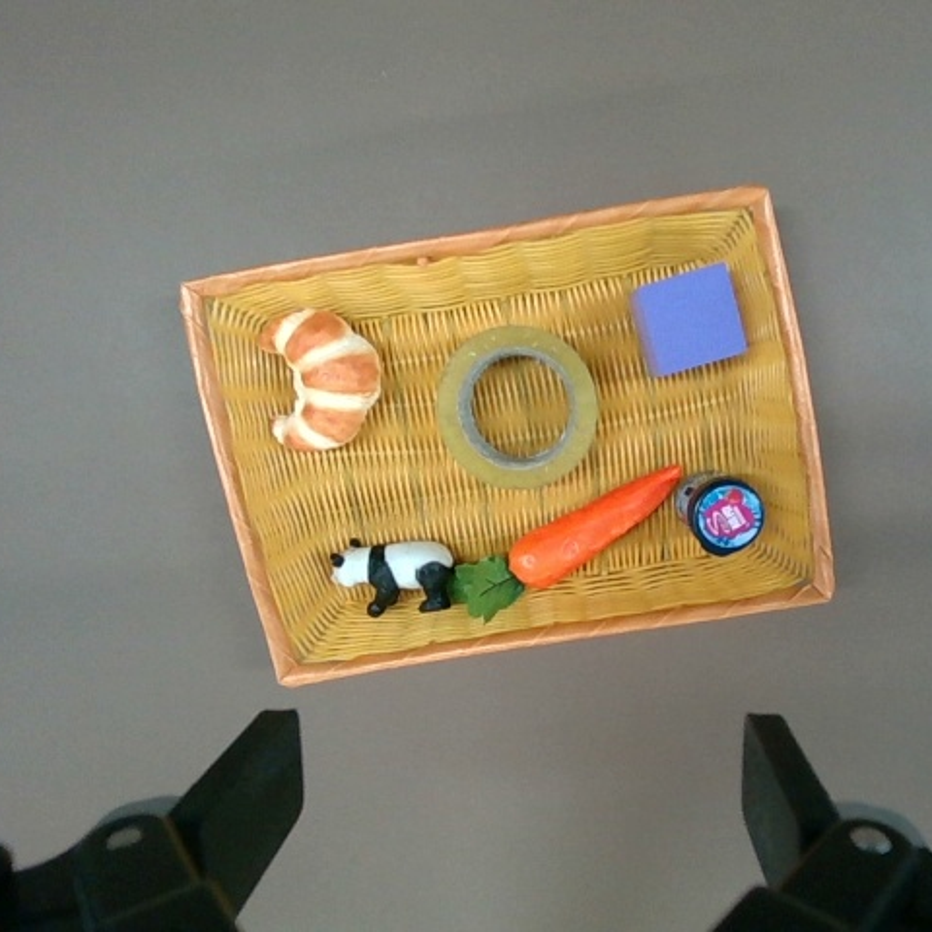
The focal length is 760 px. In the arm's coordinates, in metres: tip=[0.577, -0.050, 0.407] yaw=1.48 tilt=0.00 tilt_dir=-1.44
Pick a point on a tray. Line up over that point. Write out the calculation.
Tray: at (560, 272)
Spot straight below the gripper: (557, 509)
Error right in the image ≈ 0.005 m
Error up in the image ≈ 0.171 m
Image right, in the arm's axes = (cos(yaw), sin(yaw)) = (cos(1.48), sin(1.48)) = (0.091, 0.996)
Image up, in the arm's axes = (-sin(yaw), cos(yaw)) = (-0.996, 0.091)
Move = error right × image right + error up × image up = 0.005 × (0.091, 0.996) + 0.171 × (-0.996, 0.091) = (-0.170, 0.021) m
New position = tip + move = (0.577, -0.050) + (-0.170, 0.021) = (0.407, -0.029) m
Length of the move = √((-0.170)² + 0.021²) = 0.171 m
Already lined up (within 0.02 m)? 0.171 ≥ 0.02, so no
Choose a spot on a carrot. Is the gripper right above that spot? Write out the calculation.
Carrot: at (573, 538)
Spot straight below the gripper: (557, 509)
Error right in the image ≈ 0.012 m
Error up in the image ≈ -0.017 m
Image right, in the arm's axes = (cos(yaw), sin(yaw)) = (cos(1.48), sin(1.48)) = (0.091, 0.996)
Image up, in the arm's axes = (-sin(yaw), cos(yaw)) = (-0.996, 0.091)
Move = error right × image right + error up × image up = 0.012 × (0.091, 0.996) + (-0.017) × (-0.996, 0.091) = (0.018, 0.010) m
New position = tip + move = (0.577, -0.050) + (0.018, 0.010) = (0.595, -0.040) m
Length of the move = √(0.018² + 0.010²) = 0.021 m
Lined up (within 0.02 m)? 0.021 ≥ 0.02, so no
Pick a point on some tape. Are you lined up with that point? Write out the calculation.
Tape: at (499, 344)
Spot straight below the gripper: (557, 509)
Error right in the image ≈ -0.036 m
Error up in the image ≈ 0.119 m
Image right, in the arm's axes = (cos(yaw), sin(yaw)) = (cos(1.48), sin(1.48)) = (0.091, 0.996)
Image up, in the arm's axes = (-sin(yaw), cos(yaw)) = (-0.996, 0.091)
Move = error right × image right + error up × image up = -0.036 × (0.091, 0.996) + 0.119 × (-0.996, 0.091) = (-0.122, -0.025) m
New position = tip + move = (0.577, -0.050) + (-0.122, -0.025) = (0.455, -0.075) m
Length of the move = √((-0.122)² + (-0.025)²) = 0.125 m
Lined up (within 0.02 m)? 0.125 ≥ 0.02, so no
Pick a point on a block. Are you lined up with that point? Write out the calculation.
Block: at (690, 325)
Spot straight below the gripper: (557, 509)
Error right in the image ≈ 0.090 m
Error up in the image ≈ 0.129 m
Image right, in the arm's axes = (cos(yaw), sin(yaw)) = (cos(1.48), sin(1.48)) = (0.091, 0.996)
Image up, in the arm's axes = (-sin(yaw), cos(yaw)) = (-0.996, 0.091)
Move = error right × image right + error up × image up = 0.090 × (0.091, 0.996) + 0.129 × (-0.996, 0.091) = (-0.120, 0.101) m
New position = tip + move = (0.577, -0.050) + (-0.120, 0.101) = (0.457, 0.051) m
Length of the move = √((-0.120)² + 0.101²) = 0.157 m
Lined up (within 0.02 m)? 0.157 ≥ 0.02, so no
